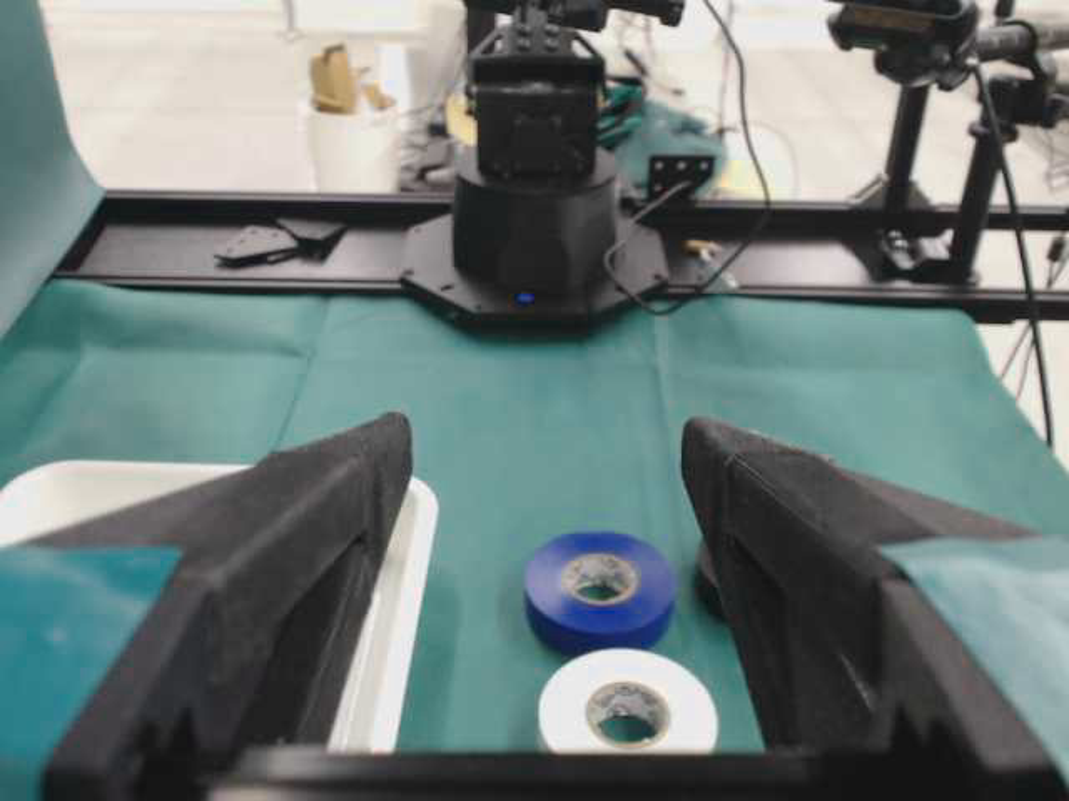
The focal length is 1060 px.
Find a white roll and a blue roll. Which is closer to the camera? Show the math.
White roll: at (618, 683), depth ≈ 47.0 cm
Blue roll: at (598, 588), depth ≈ 53.7 cm
Depths: 47.0 < 53.7
Answer: white roll
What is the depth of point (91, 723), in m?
0.089
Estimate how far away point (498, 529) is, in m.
0.590
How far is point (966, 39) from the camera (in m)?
0.698
